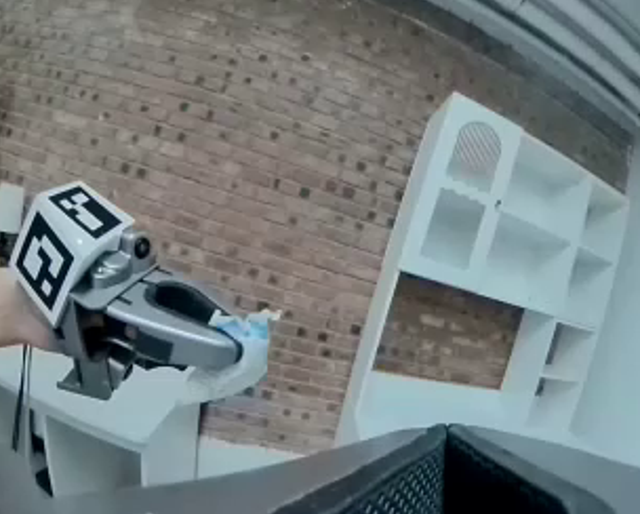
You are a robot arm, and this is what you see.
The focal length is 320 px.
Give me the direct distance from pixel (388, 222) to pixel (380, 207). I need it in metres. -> 0.07
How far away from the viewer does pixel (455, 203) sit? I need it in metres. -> 1.04
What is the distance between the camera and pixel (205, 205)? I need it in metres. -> 1.33
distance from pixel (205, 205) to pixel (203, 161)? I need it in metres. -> 0.17
